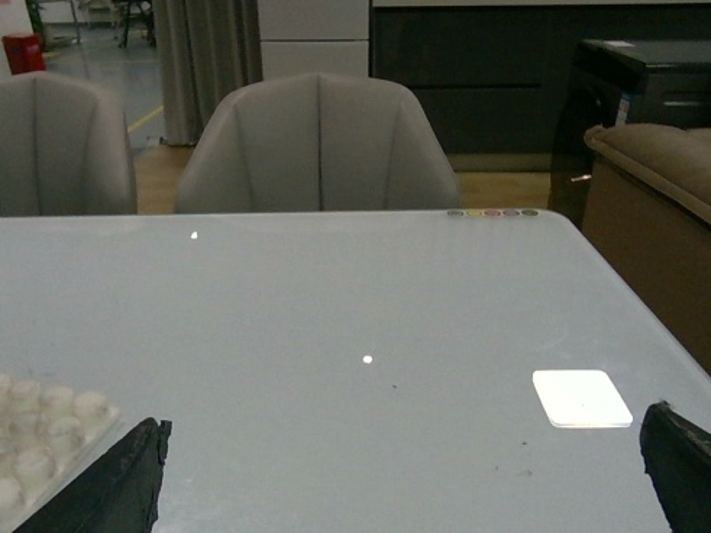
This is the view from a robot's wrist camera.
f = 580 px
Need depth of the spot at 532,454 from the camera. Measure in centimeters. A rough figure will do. It's roughly 45 centimeters from the lens.
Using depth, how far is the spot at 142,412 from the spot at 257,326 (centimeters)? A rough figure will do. 16 centimeters or so.
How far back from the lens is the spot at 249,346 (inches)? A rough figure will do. 23 inches or so.
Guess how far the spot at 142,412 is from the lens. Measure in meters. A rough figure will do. Around 0.48 meters.
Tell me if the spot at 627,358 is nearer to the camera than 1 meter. yes
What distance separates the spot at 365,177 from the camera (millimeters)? Roughly 1012 millimeters from the viewpoint.
